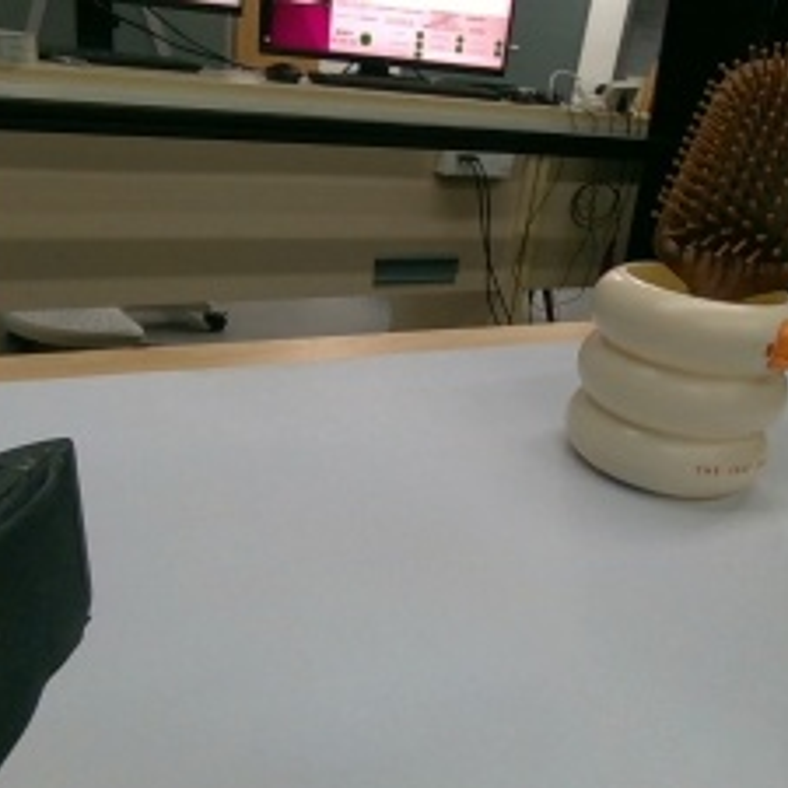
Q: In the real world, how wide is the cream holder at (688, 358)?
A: 9.5cm
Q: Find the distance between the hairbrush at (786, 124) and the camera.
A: 36.0cm
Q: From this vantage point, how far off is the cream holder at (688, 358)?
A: 34.1cm
